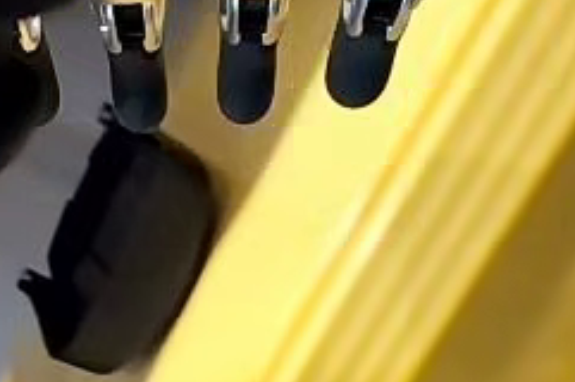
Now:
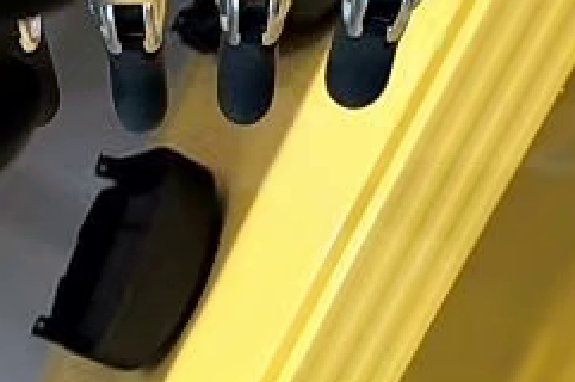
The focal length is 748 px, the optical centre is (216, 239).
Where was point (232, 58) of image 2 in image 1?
on the gripper
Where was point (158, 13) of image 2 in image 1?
on the gripper
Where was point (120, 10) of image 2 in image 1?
on the gripper
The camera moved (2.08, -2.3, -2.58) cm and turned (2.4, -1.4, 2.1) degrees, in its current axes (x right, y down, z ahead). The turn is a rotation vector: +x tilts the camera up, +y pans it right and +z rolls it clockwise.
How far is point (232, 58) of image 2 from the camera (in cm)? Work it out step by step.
Match in image 1: it moves with the camera, so can't triangulate
Depth by eye ≈ 16.8 cm
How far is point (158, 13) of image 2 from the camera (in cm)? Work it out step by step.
Match in image 1: it moves with the camera, so can't triangulate
Depth by eye ≈ 15.9 cm
